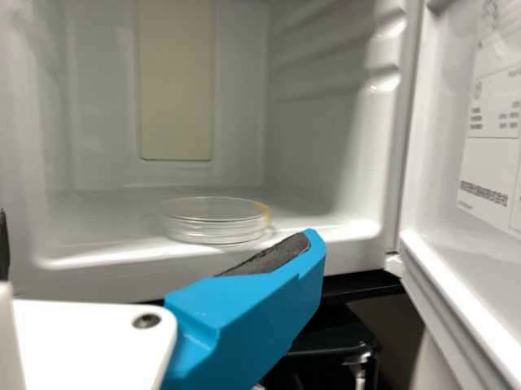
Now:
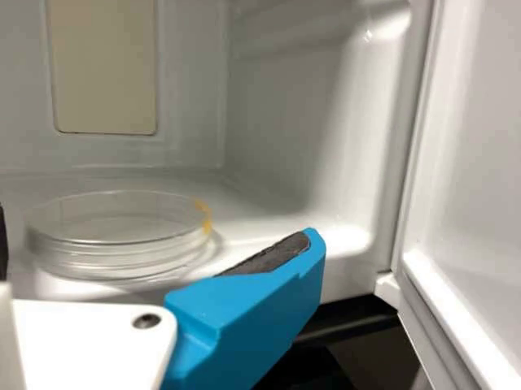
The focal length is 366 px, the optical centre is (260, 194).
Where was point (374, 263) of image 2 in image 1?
[384, 246]
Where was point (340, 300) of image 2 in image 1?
[360, 271]
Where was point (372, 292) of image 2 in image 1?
[382, 267]
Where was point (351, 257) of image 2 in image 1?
[367, 240]
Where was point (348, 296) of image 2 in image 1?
[365, 267]
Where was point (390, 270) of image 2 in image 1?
[396, 251]
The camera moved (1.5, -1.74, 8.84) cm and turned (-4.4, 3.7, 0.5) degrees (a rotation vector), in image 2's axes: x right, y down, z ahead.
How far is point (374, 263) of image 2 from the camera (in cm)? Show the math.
Same point in image 1: (384, 246)
Lens distortion: small
With the camera's turn undone = (384, 246) rotated by (4.4, -3.7, -0.5) degrees = (358, 216)
Disparity in y = 216 − 263 = -47 px
Pixels from centre = 216 − 194 = 22 px
Depth = (focal length × move down − pixels from centre × move ahead) / disparity = (366 × (-1.74) − 22 × 8.84) / (-47) = (-636.84 − 194.48) / (-47) = -831.32 / (-47) = 17.7 cm
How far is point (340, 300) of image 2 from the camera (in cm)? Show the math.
Same point in image 1: (360, 271)
Lens distortion: small
With the camera's turn undone = (360, 271) rotated by (4.4, -3.7, -0.5) degrees = (334, 240)
Disparity in y = 240 − 300 = -60 px
Pixels from centre = 240 − 194 = 46 px
Depth = (focal length × move down − pixels from centre × move ahead) / disparity = (366 × (-1.74) − 46 × 8.84) / (-60) = (-636.84 − 406.64) / (-60) = -1043.48 / (-60) = 17.4 cm
